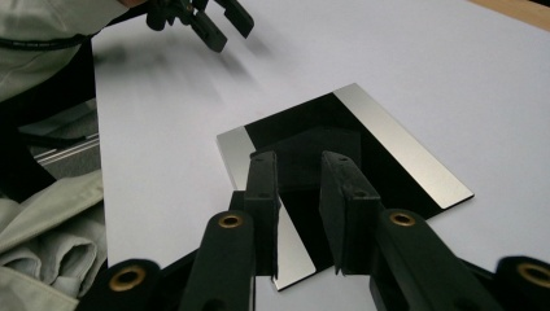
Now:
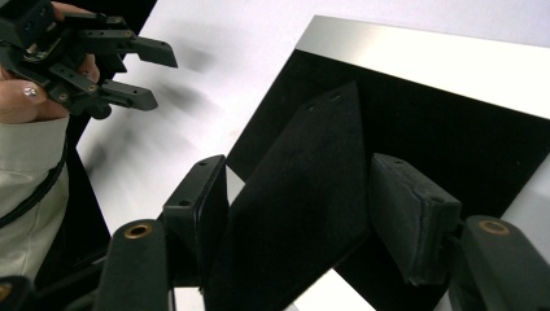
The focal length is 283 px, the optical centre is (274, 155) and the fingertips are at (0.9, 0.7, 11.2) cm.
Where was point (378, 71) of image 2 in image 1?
[374, 136]
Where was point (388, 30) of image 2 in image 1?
[390, 119]
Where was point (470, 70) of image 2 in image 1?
[418, 165]
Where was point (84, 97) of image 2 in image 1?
[177, 10]
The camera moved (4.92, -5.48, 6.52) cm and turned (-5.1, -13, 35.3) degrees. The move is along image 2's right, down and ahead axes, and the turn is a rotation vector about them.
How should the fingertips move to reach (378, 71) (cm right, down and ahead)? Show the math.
Match in image 1: (374, 136)
Lens distortion: small
Without the rotation = (374, 136) rotated by (5.1, 13, -35.3) degrees = (410, 26)
Shift in y = 26 - 71 = -45 px
Pixels from centre = 26 - 155 = -129 px
Depth = (focal length * move down - pixels from centre * move ahead) / shift = (283 * (-5.48) - (-129) * 6.52) / (-45) = (-1550.84 - (-841.08)) / (-45) = -709.76 / (-45) = 15.8 cm
Right of the camera = (x - centre x) * depth / focal length = (378 - 274) * 15.8 / 283 = 5.8 cm
Down from the camera = (y - centre y) * depth / focal length = (71 - 155) * 15.8 / 283 = -4.7 cm
Offset = (right, down, depth) - fingertips = (5.8, -4.7, 15.8) - (0.9, 0.7, 11.2) = (4.9, -5.4, 4.6) cm
Between the fingers? no
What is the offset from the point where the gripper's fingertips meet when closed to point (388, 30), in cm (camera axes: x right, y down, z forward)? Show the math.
Match in image 1: (390, 119)
Lens distortion: small
Without the rotation = (390, 119) rotated by (5.1, 13, -35.3) degrees = (415, -2)
Shift in y = -2 - 30 = -32 px
Pixels from centre = -2 - 155 = -157 px
Depth = (focal length * move down - pixels from centre * move ahead) / shift = (283 * (-5.48) - (-157) * 6.52) / (-32) = (-1550.84 - (-1023.64)) / (-32) = -527.2 / (-32) = 16.5 cm
Right of the camera = (x - centre x) * depth / focal length = (388 - 274) * 16.5 / 283 = 6.6 cm
Down from the camera = (y - centre y) * depth / focal length = (30 - 155) * 16.5 / 283 = -7.3 cm
Offset = (right, down, depth) - fingertips = (6.6, -7.3, 16.5) - (0.9, 0.7, 11.2) = (5.7, -8.0, 5.3) cm
Between the fingers? no
